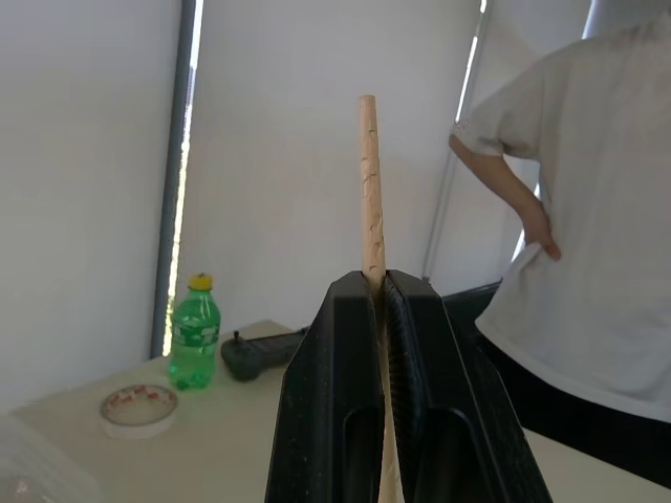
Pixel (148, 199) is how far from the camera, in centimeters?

Somewhere near 80 cm.

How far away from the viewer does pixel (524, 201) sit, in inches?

Approximately 32 in.

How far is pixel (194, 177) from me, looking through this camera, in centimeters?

85 cm, roughly.

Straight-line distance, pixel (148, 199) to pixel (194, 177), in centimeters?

Roughly 10 cm.

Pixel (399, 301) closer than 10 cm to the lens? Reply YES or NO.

YES

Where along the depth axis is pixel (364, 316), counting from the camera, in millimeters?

Roughly 72 mm.

